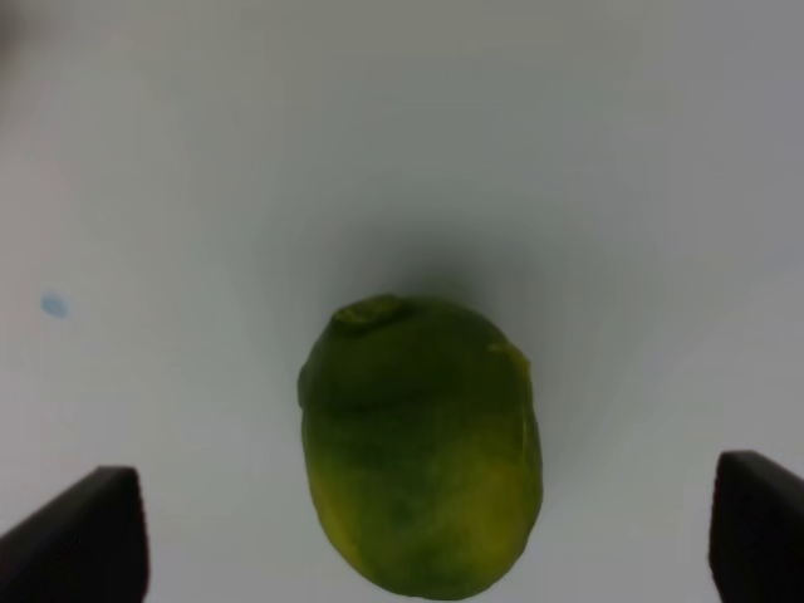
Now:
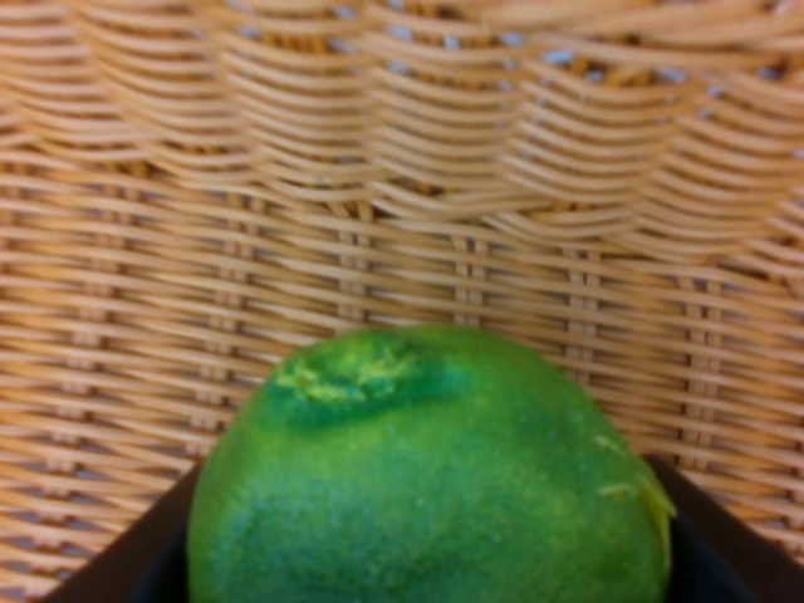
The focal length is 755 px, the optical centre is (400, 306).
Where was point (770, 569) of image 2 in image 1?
on the gripper
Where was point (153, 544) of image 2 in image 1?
on the gripper
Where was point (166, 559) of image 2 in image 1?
on the gripper
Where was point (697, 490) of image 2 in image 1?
on the gripper
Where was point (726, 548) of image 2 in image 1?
on the gripper
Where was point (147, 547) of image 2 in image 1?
on the gripper
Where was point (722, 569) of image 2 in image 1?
on the gripper
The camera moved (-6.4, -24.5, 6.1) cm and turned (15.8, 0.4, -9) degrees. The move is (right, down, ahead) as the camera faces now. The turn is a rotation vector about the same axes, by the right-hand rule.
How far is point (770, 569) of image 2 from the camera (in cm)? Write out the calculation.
In image 1: it moves with the camera, so can't triangulate
Estimated depth: about 9.1 cm
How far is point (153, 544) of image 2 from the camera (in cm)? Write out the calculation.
In image 1: it moves with the camera, so can't triangulate
Estimated depth: about 10.4 cm
